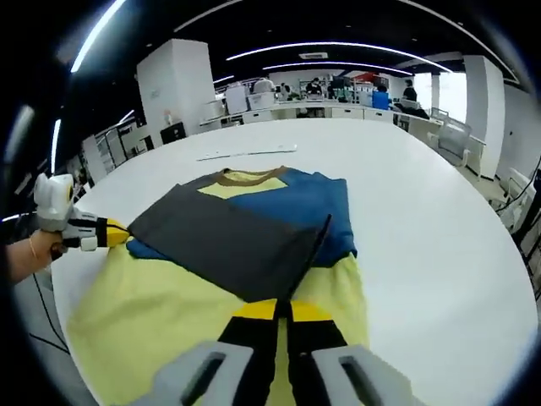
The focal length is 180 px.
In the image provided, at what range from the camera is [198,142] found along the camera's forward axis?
754 millimetres

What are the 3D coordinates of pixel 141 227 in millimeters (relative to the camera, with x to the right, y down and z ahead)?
(-219, 16, 222)

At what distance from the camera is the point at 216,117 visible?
210.9 cm

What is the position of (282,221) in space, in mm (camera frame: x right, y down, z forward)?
(4, 4, 202)

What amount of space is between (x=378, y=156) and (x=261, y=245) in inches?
13.35

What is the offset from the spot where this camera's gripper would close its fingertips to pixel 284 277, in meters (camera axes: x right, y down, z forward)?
(-0.007, -0.007, 0.014)

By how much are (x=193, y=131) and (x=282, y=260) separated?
2758 millimetres

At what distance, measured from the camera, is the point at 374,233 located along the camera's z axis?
0.173 m

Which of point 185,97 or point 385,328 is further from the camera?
point 185,97

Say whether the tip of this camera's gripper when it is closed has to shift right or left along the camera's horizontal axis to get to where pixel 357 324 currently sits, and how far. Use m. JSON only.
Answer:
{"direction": "right", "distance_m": 0.045}

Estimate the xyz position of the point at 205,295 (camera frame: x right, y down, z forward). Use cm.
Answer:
(-6.5, 6.9, 13.7)

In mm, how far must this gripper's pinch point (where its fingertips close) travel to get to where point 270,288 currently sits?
20

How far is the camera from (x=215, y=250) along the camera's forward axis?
17.7 cm

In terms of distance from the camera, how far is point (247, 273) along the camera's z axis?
151mm

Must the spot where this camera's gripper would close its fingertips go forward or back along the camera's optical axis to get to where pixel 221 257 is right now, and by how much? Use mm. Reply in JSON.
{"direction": "forward", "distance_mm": 41}

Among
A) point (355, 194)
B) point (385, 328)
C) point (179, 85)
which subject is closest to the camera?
point (385, 328)

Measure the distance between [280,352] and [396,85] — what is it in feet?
22.564

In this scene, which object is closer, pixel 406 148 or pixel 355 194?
pixel 355 194

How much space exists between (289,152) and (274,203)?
0.742 ft

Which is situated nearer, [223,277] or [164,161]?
[223,277]

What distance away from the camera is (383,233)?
0.169 metres

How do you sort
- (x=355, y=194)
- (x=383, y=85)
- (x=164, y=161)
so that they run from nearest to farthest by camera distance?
(x=355, y=194), (x=164, y=161), (x=383, y=85)

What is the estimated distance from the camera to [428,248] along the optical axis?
0.459 feet

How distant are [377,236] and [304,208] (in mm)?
92

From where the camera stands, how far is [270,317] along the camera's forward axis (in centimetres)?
8.7

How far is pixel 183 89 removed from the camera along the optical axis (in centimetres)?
181.6

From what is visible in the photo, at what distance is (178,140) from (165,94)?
1775 mm
